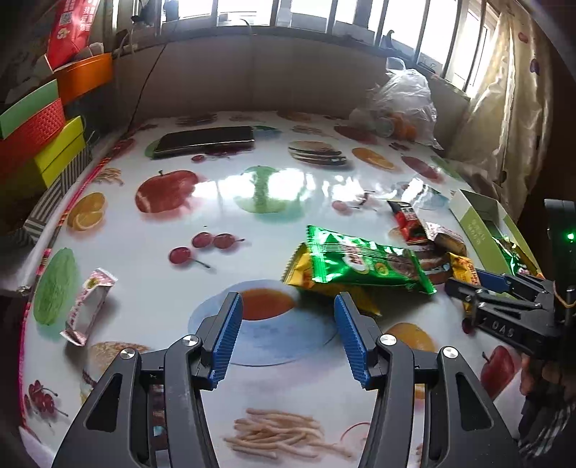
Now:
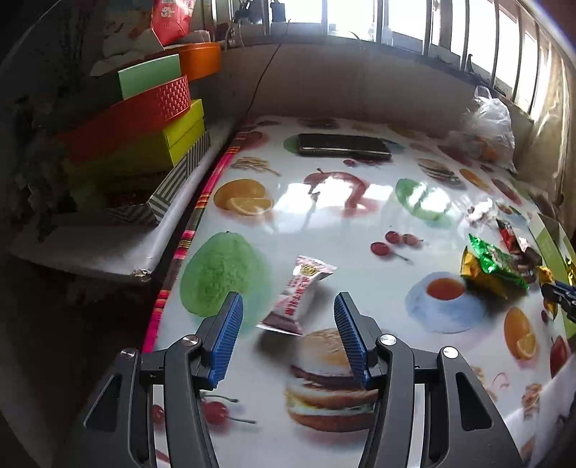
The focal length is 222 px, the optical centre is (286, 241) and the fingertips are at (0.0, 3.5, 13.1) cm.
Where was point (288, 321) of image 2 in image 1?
[72, 330]
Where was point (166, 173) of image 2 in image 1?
[39, 196]
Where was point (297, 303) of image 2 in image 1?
[76, 314]
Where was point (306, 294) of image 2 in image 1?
[86, 306]
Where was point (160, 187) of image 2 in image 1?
[34, 211]
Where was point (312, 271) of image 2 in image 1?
[93, 283]
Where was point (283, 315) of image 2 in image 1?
[69, 325]
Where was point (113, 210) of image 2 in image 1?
[9, 234]
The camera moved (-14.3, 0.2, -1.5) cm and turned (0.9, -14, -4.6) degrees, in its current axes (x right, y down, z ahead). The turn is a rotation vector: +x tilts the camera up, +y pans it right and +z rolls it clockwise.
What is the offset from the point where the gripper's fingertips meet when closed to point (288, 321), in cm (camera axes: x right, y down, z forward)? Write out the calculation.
Same point in image 1: (72, 330)
Lens distortion: too large to triangulate
Depth by eye ≈ 14.8 cm
Right of the camera ≈ 0.1 cm
Down from the camera ≈ 5.6 cm
Offset = (right, down, depth) − fingertips = (0.1, 5.6, 14.8) − (0.0, 3.5, 13.1) = (0.1, 2.1, 1.7) cm
If I closed now, would that point be between the fingertips? no
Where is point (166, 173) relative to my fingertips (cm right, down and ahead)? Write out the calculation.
Same point in image 1: (39, 196)
Lens distortion: too large to triangulate
Depth by eye ≈ 27.3 cm
Right of the camera ≈ -17.2 cm
Down from the camera ≈ -9.8 cm
Offset = (right, down, depth) − fingertips = (-17.2, -9.8, 27.3) − (0.0, 3.5, 13.1) = (-17.2, -13.3, 14.2) cm
If I closed now, would that point be between the fingertips? no
